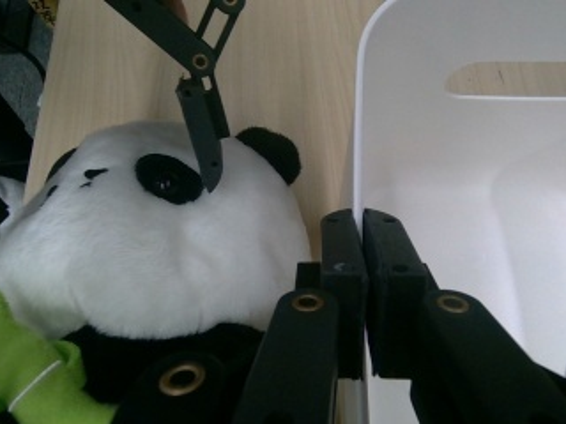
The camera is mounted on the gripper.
**Question:** What's the z-distance of the surface at (x=503, y=290) from the camera?
**Answer:** 233mm

**Question:** Camera-to-surface at (x=338, y=207) range?
**Answer:** 256mm

**Question:** Judging by depth only, is the surface at (x=131, y=45) nearer to the viewer than the surface at (x=188, y=83)? True or false?
**Answer:** false

